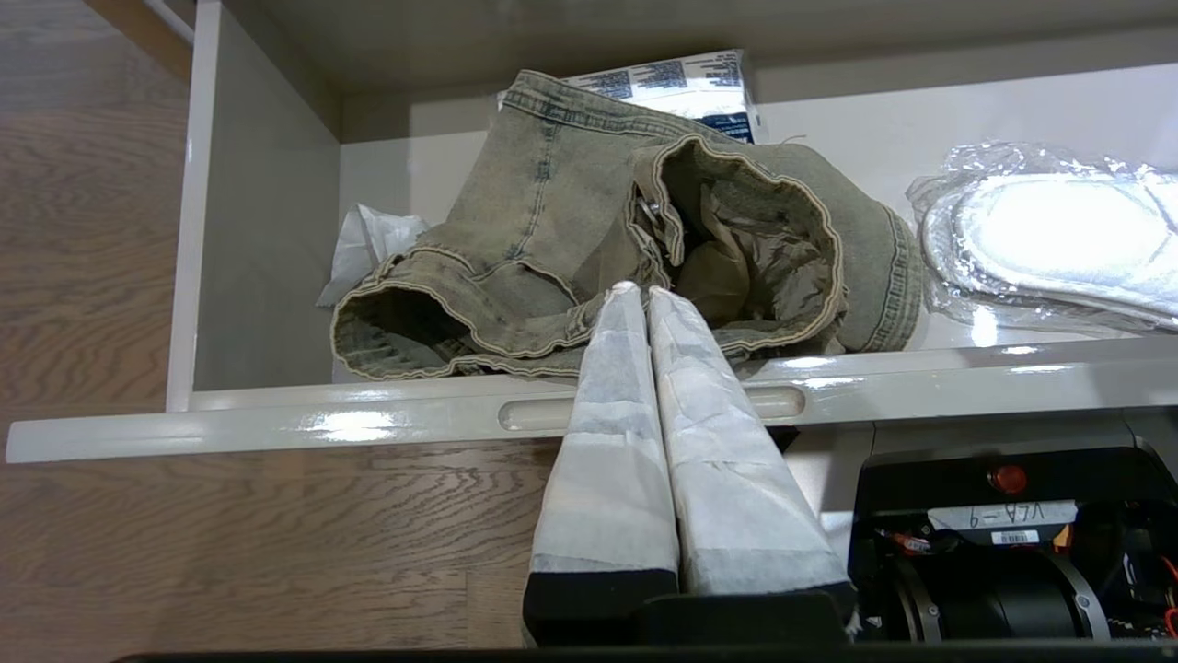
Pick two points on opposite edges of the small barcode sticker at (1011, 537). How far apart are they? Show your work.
True size ≈ 4.0 cm
Opposite edges: (992, 538), (1037, 536)
Size in pixels = sqrt((1037 - 992)^2 + (538 - 536)^2) = 45 px
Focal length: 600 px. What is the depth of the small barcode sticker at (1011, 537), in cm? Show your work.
Depth = focal length * true size / size in pixels = 600 * 4.0 / 45 = 53.3 cm
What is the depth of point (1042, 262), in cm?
41.8
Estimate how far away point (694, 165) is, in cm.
25.3
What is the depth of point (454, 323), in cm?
35.4
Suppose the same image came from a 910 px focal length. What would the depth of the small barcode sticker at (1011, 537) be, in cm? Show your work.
Depth = focal length * true size / size in pixels = 910 * 4.0 / 45 = 80.9 cm
